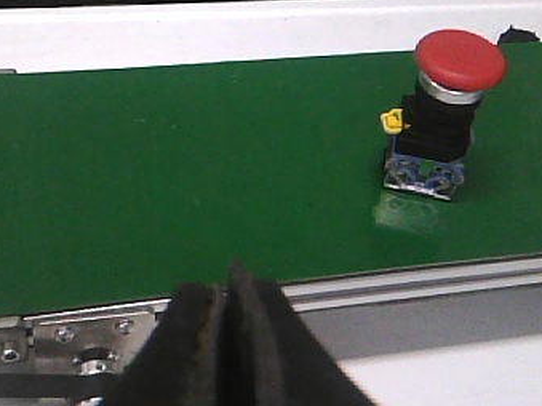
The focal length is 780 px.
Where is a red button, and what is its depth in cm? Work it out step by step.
Location: (456, 59)
Opposite edges: (415, 49), (504, 71)
Apparent span = sqrt((504 - 415)**2 + (71 - 49)**2) = 92 px
True span ~ 3.8 cm
Distance from the camera = focal length * true span / apparent span = 780 * 3.8 / 92 = 32.2 cm
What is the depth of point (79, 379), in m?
0.316
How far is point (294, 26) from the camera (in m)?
0.577
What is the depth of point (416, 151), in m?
0.360
